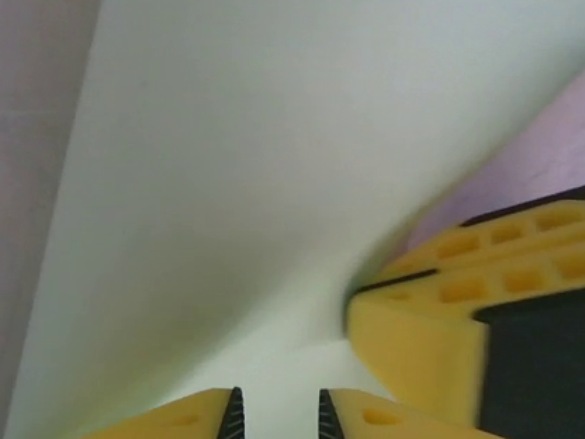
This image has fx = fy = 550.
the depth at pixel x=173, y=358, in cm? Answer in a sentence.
The depth is 10.0 cm.

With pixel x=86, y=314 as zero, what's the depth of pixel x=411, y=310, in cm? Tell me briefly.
Close to 2.9 cm.

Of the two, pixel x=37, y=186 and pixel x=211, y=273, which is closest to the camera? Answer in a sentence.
I'd say pixel x=37, y=186.

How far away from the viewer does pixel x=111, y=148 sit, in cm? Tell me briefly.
8.9 cm or so.

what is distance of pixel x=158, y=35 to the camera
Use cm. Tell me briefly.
Roughly 9.1 cm from the viewpoint.

